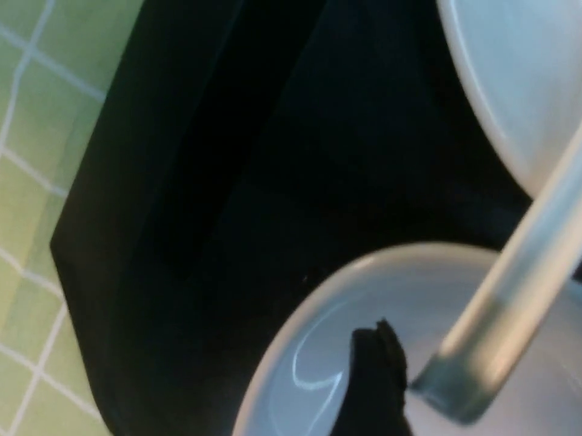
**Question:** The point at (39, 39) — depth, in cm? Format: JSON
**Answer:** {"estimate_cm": 18.7}

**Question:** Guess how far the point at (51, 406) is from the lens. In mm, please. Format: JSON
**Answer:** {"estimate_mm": 233}

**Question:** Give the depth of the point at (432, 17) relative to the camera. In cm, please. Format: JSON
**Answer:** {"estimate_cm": 15.6}

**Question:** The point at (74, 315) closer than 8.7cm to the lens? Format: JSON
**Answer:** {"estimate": false}

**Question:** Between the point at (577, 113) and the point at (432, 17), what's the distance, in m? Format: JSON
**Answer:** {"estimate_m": 0.046}

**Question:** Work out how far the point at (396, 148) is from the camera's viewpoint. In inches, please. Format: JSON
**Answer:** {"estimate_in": 6.6}

